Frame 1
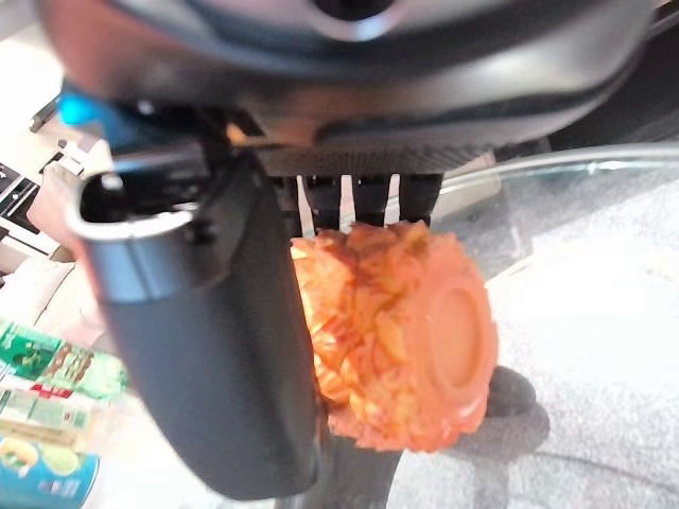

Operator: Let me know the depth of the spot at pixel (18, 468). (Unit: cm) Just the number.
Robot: 30.6
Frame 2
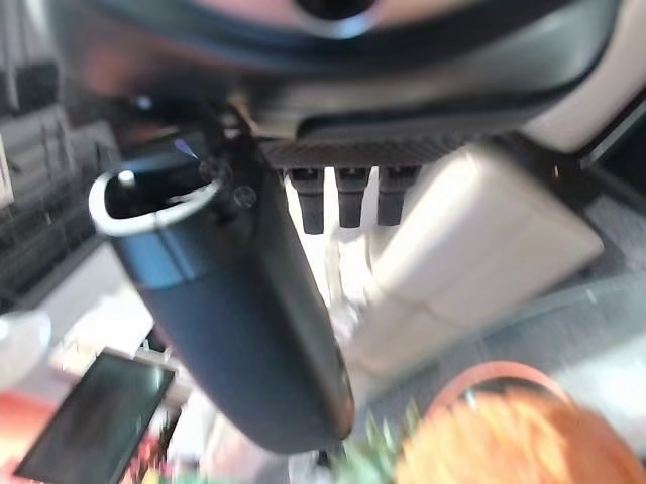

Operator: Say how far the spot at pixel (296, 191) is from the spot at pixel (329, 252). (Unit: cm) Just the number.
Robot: 69.7
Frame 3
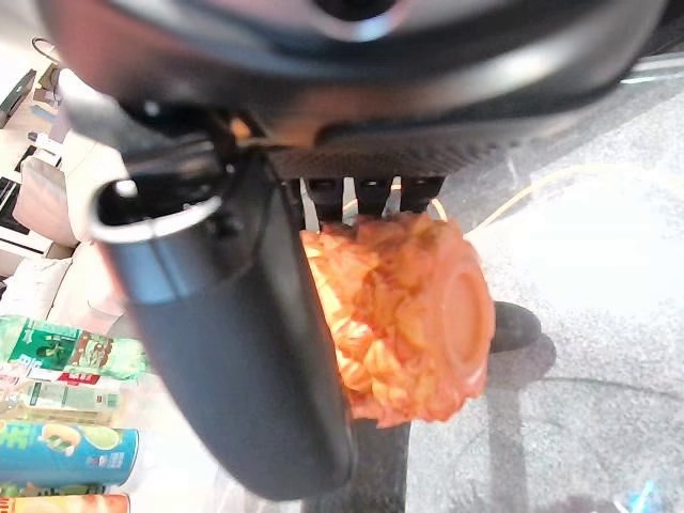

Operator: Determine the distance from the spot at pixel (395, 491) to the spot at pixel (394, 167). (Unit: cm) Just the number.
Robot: 19.2
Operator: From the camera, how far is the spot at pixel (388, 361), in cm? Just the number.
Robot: 9.8
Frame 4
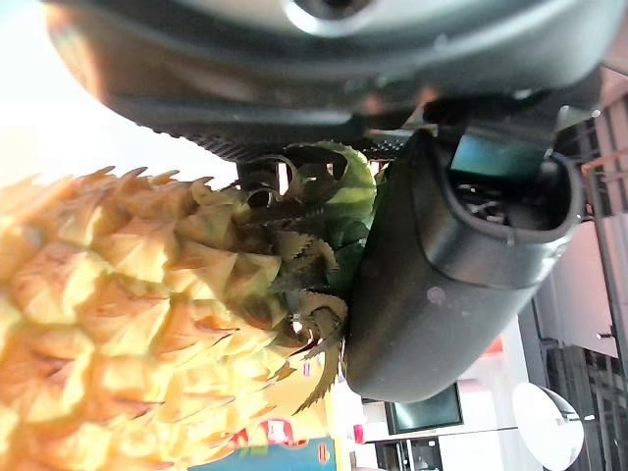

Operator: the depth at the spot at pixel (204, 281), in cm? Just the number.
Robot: 7.5
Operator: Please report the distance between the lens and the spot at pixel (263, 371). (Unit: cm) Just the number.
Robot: 8.2
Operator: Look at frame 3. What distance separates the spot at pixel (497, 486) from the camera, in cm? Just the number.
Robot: 15.4
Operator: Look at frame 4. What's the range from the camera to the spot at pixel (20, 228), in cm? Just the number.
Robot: 7.6
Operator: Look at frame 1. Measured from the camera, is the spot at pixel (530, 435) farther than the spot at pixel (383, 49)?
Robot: yes
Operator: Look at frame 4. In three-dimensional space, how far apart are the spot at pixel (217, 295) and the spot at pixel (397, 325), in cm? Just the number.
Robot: 4.5
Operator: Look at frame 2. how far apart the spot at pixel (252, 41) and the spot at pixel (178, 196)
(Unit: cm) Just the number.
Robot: 2.8
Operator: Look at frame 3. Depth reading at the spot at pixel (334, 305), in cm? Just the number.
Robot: 10.9
